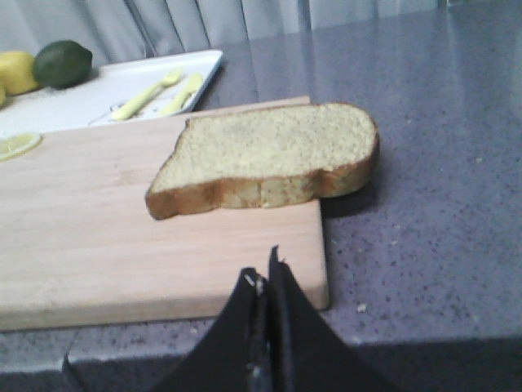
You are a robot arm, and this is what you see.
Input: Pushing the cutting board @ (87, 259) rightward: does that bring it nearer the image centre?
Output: yes
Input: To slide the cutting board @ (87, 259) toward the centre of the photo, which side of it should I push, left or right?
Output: left
